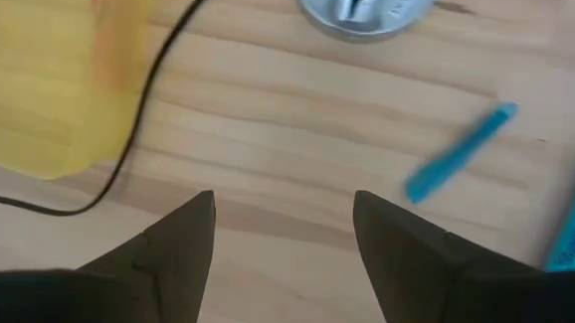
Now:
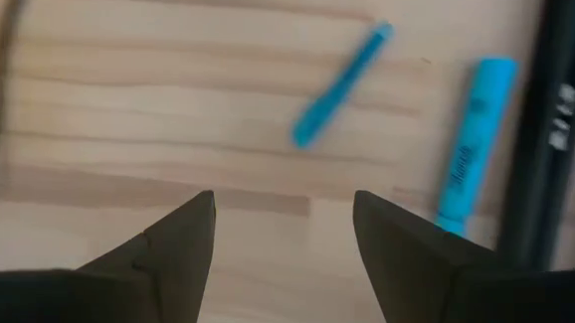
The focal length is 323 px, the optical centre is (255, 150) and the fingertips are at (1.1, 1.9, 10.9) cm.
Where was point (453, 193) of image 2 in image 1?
[559, 267]
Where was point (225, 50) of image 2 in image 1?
[351, 104]
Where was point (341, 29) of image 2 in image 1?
[465, 102]
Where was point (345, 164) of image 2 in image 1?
[452, 224]
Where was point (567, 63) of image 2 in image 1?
out of view
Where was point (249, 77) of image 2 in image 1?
[370, 131]
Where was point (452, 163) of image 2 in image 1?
[562, 241]
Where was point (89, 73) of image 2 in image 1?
[220, 106]
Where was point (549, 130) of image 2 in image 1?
out of view
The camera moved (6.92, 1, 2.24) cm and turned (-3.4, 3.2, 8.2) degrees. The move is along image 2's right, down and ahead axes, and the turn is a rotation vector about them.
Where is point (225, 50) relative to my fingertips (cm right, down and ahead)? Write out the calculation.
Same point in image 1: (351, 104)
Lens distortion: small
Corrected for the turn = (351, 104) rotated by (3.4, -3.2, -8.2) degrees = (324, 73)
Shift in x = 324 − 225 = 99 px
Pixels from centre = 324 − 255 = 69 px
Depth = (focal length × move right − pixels from centre × move ahead) / shift = (323 × 6.92 − 69 × 2.24) / 99 = (2235.16 − 154.56) / 99 = 2080.6 / 99 = 21.0 cm
Right of the camera = (x − centre x) × depth / focal length = (225 − 255) × 21.0 / 323 = -2.0 cm
Down from the camera = (y − centre y) × depth / focal length = (50 − 150) × 21.0 / 323 = -6.5 cm
Offset = (right, down, depth) − fingertips = (-2.0, -6.5, 21.0) − (1.1, 1.9, 10.9) = (-3.1, -8.4, 10.1) cm
If I closed now, would that point be between the fingertips? no
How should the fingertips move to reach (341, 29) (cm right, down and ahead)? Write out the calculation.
Same point in image 1: (465, 102)
Lens distortion: small
Corrected for the turn = (465, 102) rotated by (3.4, -3.2, -8.2) degrees = (433, 56)
Shift in x = 433 − 341 = 92 px
Pixels from centre = 433 − 255 = 178 px
Depth = (focal length × move right − pixels from centre × move ahead) / shift = (323 × 6.92 − 178 × 2.24) / 92 = (2235.16 − 398.72) / 92 = 1836.44 / 92 = 20.0 cm
Right of the camera = (x − centre x) × depth / focal length = (341 − 255) × 20.0 / 323 = 5.3 cm
Down from the camera = (y − centre y) × depth / focal length = (29 − 150) × 20.0 / 323 = -7.5 cm
Offset = (right, down, depth) − fingertips = (5.3, -7.5, 20.0) − (1.1, 1.9, 10.9) = (4.2, -9.4, 9.1) cm
If I closed now, would that point be between the fingertips? no
